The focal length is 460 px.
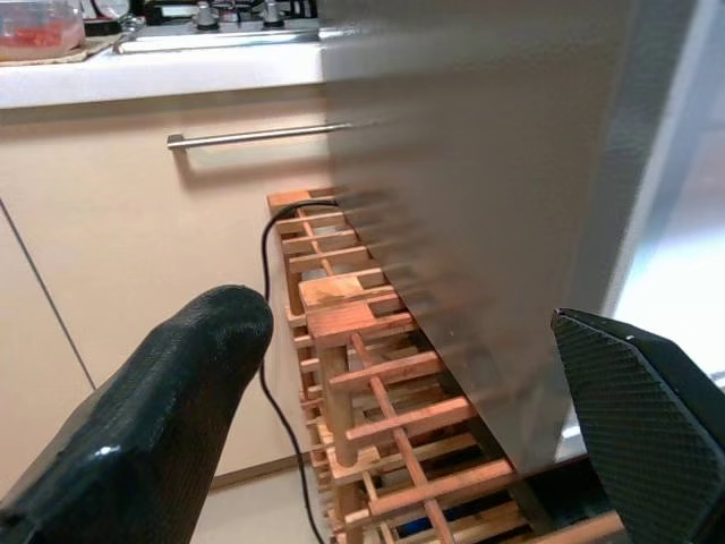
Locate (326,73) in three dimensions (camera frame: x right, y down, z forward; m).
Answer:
(-0.039, -0.207, 0.477)

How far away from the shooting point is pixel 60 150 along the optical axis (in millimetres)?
479

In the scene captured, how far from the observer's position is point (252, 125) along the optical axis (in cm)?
51.9

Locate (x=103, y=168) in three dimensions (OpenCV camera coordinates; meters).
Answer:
(-0.285, -0.113, 0.499)

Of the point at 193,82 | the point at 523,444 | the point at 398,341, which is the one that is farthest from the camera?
the point at 193,82

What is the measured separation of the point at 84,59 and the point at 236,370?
51.2cm

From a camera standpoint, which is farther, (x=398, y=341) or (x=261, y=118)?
(x=261, y=118)

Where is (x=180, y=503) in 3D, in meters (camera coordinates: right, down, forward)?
(-0.027, 0.034, 0.066)

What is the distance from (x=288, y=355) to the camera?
0.71 meters

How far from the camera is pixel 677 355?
0.237ft

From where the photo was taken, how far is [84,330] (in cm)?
59.5

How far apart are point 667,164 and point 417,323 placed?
0.716ft

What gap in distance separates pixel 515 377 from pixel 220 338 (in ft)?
0.59

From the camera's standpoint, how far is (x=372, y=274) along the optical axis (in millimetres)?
408

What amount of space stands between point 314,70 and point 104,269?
1.131ft

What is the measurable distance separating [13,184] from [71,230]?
2.81 inches

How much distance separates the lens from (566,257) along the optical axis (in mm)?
169

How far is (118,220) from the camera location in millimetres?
532

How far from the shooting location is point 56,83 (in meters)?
0.44

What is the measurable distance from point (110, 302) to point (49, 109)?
0.24 m

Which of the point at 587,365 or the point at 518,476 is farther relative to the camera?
the point at 518,476

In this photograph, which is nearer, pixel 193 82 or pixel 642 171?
pixel 642 171

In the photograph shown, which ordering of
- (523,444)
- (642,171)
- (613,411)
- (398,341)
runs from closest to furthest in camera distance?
1. (613,411)
2. (642,171)
3. (523,444)
4. (398,341)
